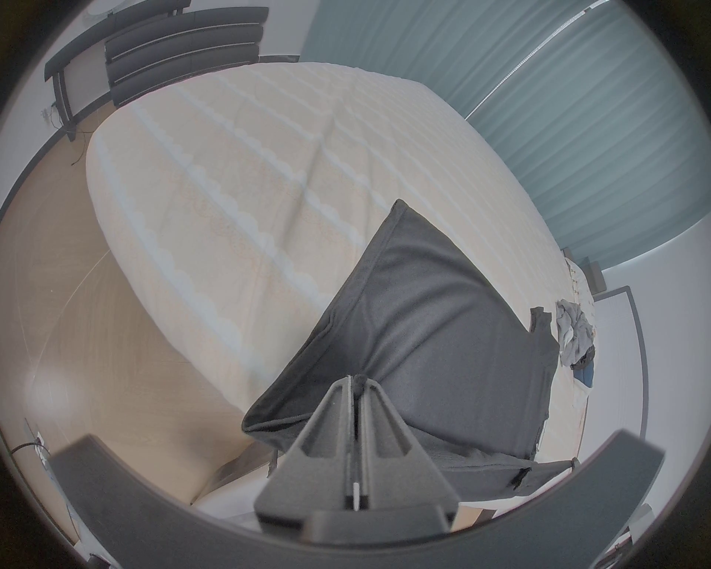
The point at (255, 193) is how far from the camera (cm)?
16.8 cm.
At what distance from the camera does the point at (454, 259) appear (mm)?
248 mm.
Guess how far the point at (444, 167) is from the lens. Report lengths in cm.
36.0 cm.
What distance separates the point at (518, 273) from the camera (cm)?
36.9 cm.
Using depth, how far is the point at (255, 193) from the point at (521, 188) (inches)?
51.2 in.
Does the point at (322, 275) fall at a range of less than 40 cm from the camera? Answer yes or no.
Yes.
